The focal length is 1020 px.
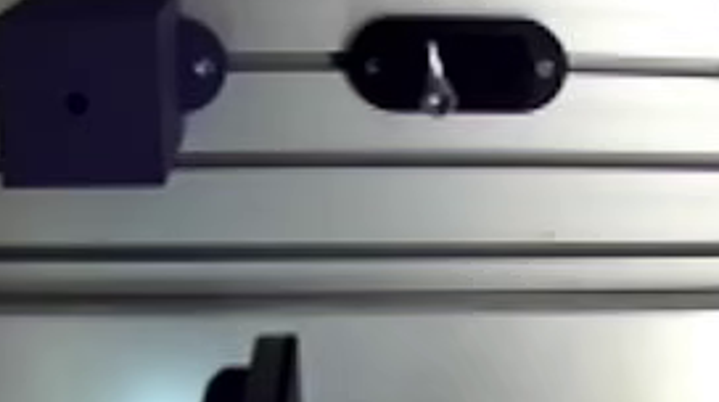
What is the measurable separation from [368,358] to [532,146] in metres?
0.140

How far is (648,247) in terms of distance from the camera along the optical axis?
530 mm

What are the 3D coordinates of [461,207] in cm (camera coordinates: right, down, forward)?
(5.2, 0.3, 51.6)

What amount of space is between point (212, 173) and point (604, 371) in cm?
23.6

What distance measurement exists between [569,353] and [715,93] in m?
0.159

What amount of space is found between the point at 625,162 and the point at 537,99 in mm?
68

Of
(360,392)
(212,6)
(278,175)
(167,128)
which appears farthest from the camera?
(360,392)

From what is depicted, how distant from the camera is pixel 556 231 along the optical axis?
52.2 centimetres

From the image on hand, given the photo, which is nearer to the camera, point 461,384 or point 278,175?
point 278,175

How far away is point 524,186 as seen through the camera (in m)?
0.513

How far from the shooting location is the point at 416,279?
53.0 cm

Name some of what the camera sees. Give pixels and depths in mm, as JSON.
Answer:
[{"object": "blue block", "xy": [85, 88], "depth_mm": 417}, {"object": "black oval holder", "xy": [458, 64], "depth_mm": 475}]

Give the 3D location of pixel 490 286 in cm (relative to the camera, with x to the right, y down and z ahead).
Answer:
(6.9, 4.5, 53.3)

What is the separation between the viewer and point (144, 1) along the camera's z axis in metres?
0.439

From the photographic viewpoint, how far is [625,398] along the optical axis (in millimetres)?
548

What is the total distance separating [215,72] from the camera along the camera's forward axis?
477 mm

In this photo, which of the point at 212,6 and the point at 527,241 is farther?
the point at 527,241

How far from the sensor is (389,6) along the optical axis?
0.478 metres
